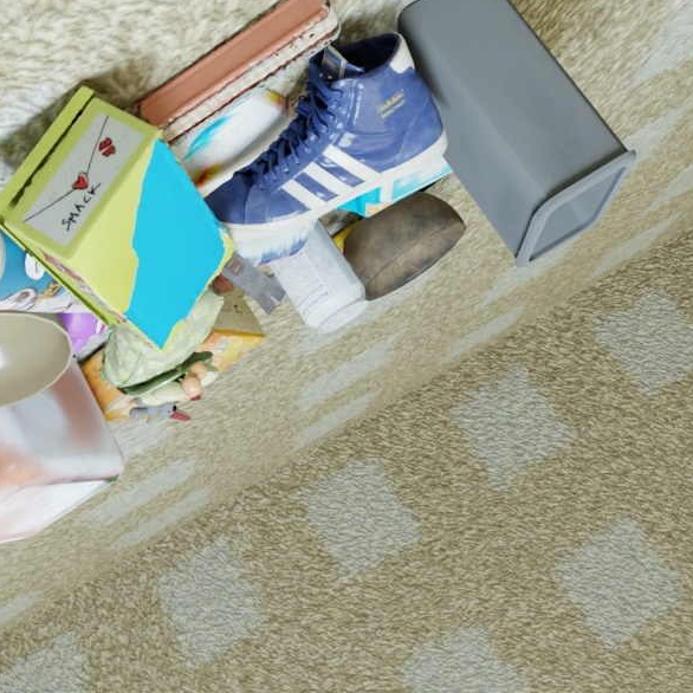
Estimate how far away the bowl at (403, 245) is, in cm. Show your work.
Edges: (352, 269), (458, 212)
Real size across the line of sight ~ 15.0 cm
Size in the image = sqrt((458 - 352)**2 + (269 - 212)**2) = 120 px
Focal length ~ 1090 px
Depth = focal length * real size / size in the image = 1090 * 15.0 / 120 = 136.2 cm
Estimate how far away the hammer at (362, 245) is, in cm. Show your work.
Edges: (292, 300), (459, 216)
Real size across the line of sight ~ 24.2 cm
Size in the image = sqrt((459 - 292)**2 + (300 - 216)**2) = 187 px
Depth = focal length * real size / size in the image = 1090 * 24.2 / 187 = 141.1 cm
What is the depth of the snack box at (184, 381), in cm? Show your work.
Edges: (98, 405), (262, 329)
Real size across the line of sight ~ 21.9 cm
Size in the image = sqrt((262 - 98)**2 + (405 - 329)**2) = 181 px
Depth = focal length * real size / size in the image = 1090 * 21.9 / 181 = 131.9 cm
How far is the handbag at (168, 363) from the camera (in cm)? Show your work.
Edges: (101, 375), (216, 375)
Real size across the line of sight ~ 11.9 cm
Size in the image = 216 - 101 = 115 px
Depth = focal length * real size / size in the image = 1090 * 11.9 / 115 = 112.8 cm
